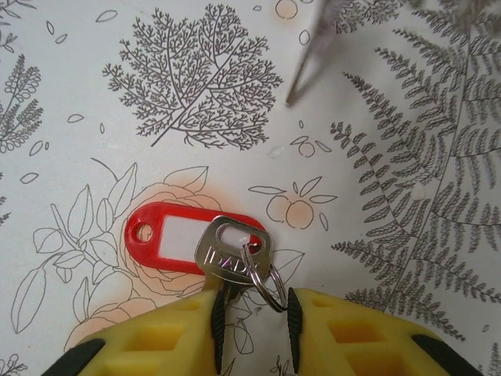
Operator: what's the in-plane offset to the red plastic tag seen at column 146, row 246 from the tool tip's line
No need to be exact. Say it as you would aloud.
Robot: Left: thirty-six millimetres; up: eleven millimetres
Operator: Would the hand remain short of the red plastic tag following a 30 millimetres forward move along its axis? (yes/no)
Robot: No
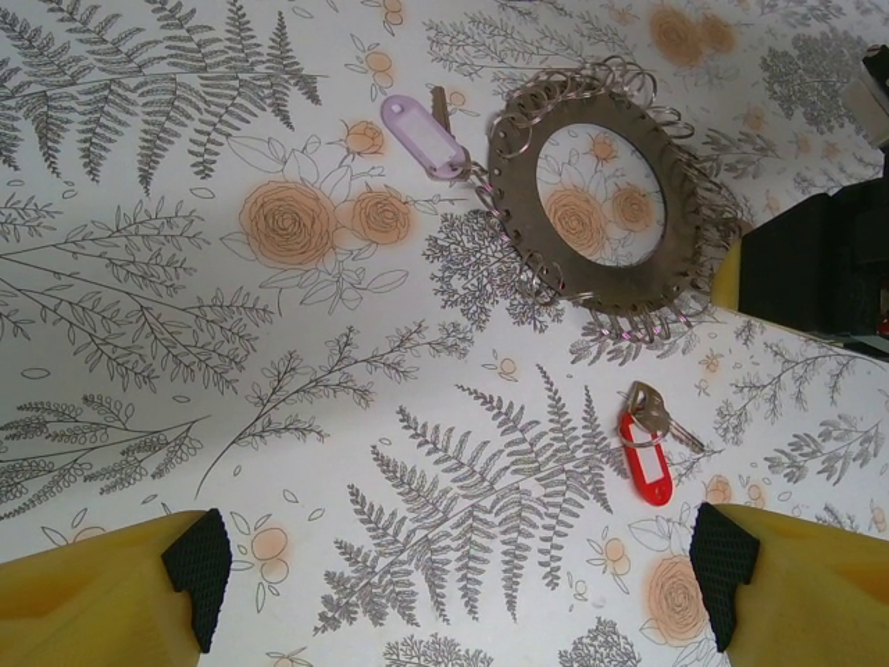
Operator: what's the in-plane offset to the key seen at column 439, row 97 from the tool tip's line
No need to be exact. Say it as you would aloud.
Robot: Left: eight millimetres; up: sixty millimetres
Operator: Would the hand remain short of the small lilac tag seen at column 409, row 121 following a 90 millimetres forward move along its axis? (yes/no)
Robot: Yes
